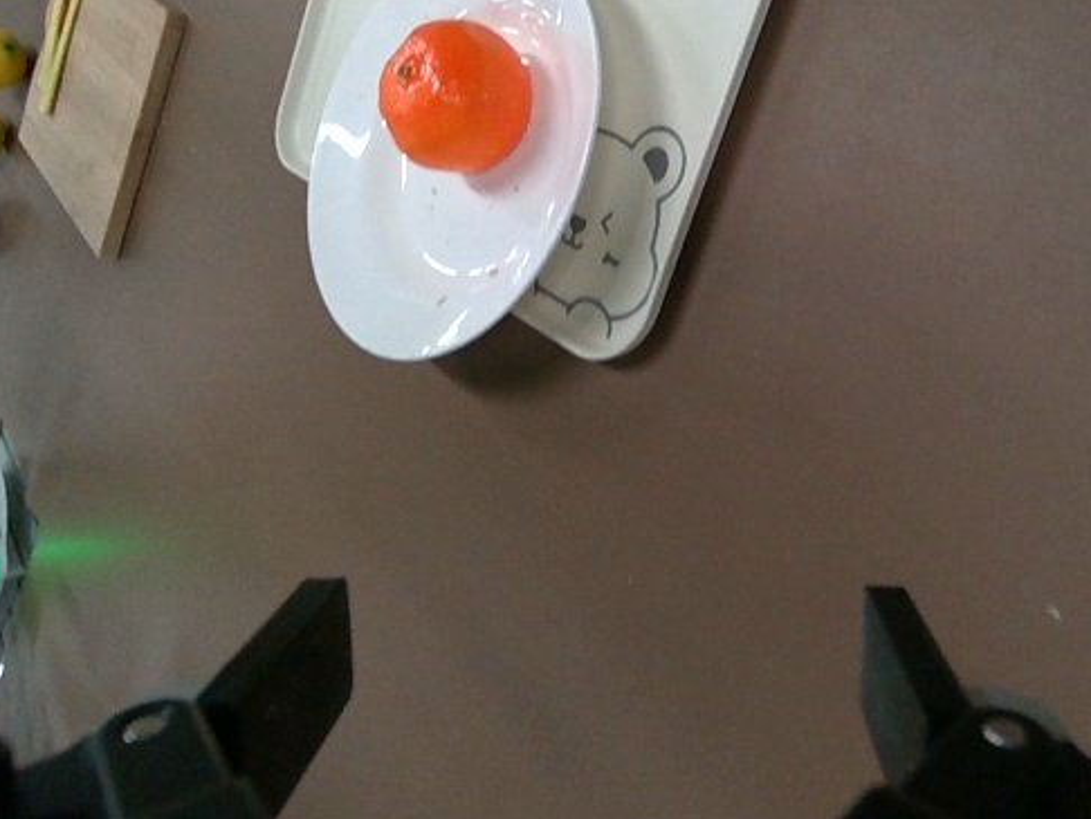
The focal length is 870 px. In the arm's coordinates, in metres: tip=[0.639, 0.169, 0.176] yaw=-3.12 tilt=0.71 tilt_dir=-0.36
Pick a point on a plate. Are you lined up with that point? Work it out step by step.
Plate: at (423, 252)
Where the gripper would land if lowered straight down: (953, 508)
Error right in the image ≈ -0.288 m
Error up in the image ≈ 0.123 m
Image right, in the arm's axes = (cos(yaw), sin(yaw)) = (cos(-3.12), sin(-3.12)) = (-1.000, -0.022)
Image up, in the arm's axes = (-sin(yaw), cos(yaw)) = (0.022, -1.000)
Move = error right × image right + error up × image up = -0.288 × (-1.000, -0.022) + 0.123 × (0.022, -1.000) = (0.291, -0.117) m
New position = tip + move = (0.639, 0.169) + (0.291, -0.117) = (0.930, 0.052) m
Distance to move = √(0.291² + (-0.117)²) = 0.314 m
Lined up (within 0.02 m)? 0.314 ≥ 0.02, so no
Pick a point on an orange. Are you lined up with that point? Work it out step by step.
Orange: at (456, 81)
Where the gripper would land if lowered straight down: (953, 508)
Error right in the image ≈ -0.209 m
Error up in the image ≈ 0.191 m
Image right, in the arm's axes = (cos(yaw), sin(yaw)) = (cos(-3.12), sin(-3.12)) = (-1.000, -0.022)
Image up, in the arm's axes = (-sin(yaw), cos(yaw)) = (0.022, -1.000)
Move = error right × image right + error up × image up = -0.209 × (-1.000, -0.022) + 0.191 × (0.022, -1.000) = (0.213, -0.186) m
New position = tip + move = (0.639, 0.169) + (0.213, -0.186) = (0.852, -0.017) m
Distance to move = √(0.213² + (-0.186)²) = 0.283 m
Lined up (within 0.02 m)? 0.283 ≥ 0.02, so no
